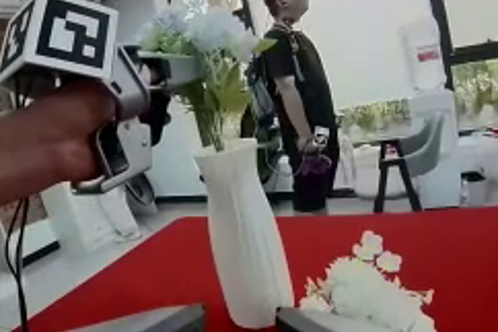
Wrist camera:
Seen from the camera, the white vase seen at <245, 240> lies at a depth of 35.6 centimetres.
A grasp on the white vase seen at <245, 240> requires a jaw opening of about 8.2 centimetres.
